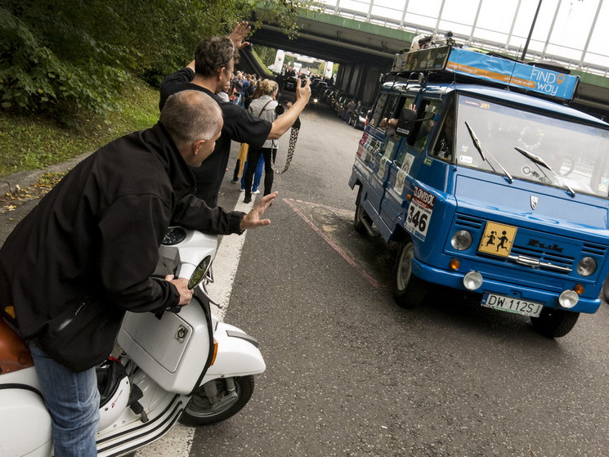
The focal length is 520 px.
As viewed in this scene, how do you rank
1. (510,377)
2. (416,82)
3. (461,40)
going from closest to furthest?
(510,377) → (416,82) → (461,40)

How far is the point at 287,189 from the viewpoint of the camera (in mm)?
9889

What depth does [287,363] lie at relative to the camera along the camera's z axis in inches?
149

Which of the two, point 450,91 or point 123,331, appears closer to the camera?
point 123,331

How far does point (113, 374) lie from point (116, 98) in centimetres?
940

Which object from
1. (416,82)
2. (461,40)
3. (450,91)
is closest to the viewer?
(450,91)

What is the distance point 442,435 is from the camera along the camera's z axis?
11.0 ft

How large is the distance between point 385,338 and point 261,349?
1.20 metres

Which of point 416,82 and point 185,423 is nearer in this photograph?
point 185,423

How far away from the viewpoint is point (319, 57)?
183ft

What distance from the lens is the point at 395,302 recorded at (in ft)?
17.7

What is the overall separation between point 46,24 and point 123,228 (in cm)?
770

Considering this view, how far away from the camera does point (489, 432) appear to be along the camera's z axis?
138 inches

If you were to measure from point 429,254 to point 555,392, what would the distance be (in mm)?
1499

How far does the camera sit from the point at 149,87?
65.6 feet

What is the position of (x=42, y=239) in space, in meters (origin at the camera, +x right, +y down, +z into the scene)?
(-0.88, 0.04, 1.74)

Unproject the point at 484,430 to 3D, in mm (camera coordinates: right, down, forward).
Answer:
(1212, 1361, 3513)

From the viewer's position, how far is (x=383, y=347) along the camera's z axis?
14.4ft

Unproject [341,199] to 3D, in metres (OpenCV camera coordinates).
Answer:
(0.71, -0.57, 10.07)

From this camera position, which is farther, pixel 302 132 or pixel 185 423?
pixel 302 132

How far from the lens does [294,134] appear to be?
7.93 m

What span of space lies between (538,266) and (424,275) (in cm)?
102

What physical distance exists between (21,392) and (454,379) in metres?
3.21
